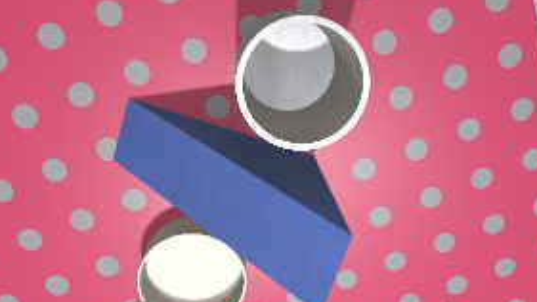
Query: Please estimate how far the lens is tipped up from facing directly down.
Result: 16 degrees
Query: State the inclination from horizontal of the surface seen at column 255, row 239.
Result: 46 degrees
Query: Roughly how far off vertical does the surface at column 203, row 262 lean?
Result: 90 degrees
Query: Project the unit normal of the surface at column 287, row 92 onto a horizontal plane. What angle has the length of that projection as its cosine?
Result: 90 degrees
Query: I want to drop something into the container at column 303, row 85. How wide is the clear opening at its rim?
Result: 58 mm
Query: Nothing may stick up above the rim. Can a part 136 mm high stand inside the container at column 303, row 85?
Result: no
